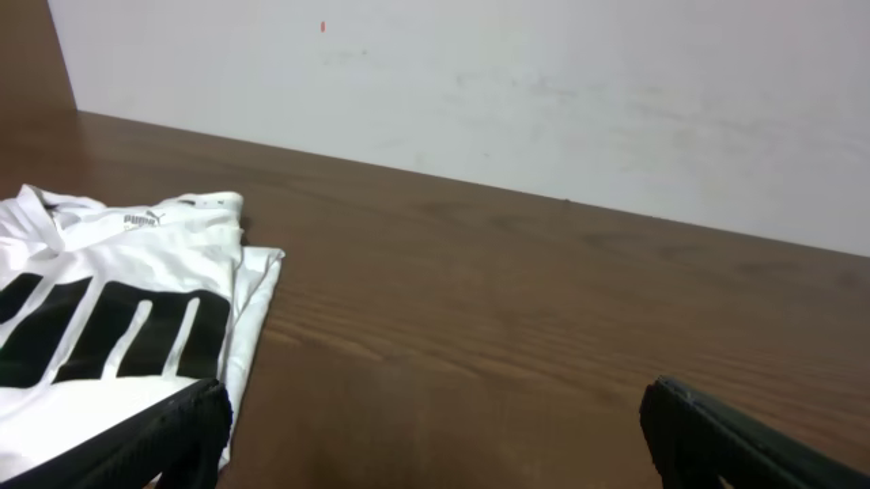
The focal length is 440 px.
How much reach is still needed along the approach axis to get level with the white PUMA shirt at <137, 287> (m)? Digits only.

0.189

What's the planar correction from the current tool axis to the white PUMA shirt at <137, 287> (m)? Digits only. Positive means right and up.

(-0.209, -0.088)

